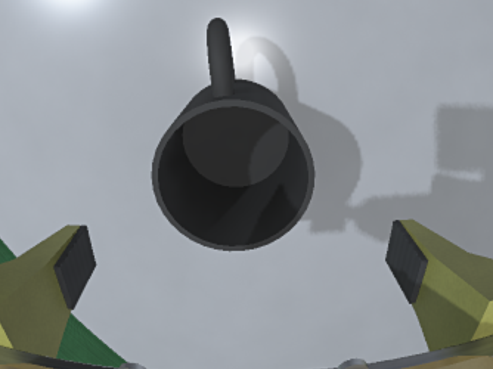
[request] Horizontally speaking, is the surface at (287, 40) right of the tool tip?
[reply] Yes
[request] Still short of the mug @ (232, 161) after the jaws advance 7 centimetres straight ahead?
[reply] Yes
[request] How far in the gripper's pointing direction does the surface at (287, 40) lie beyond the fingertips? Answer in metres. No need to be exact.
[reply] About 0.15 metres, forward only.
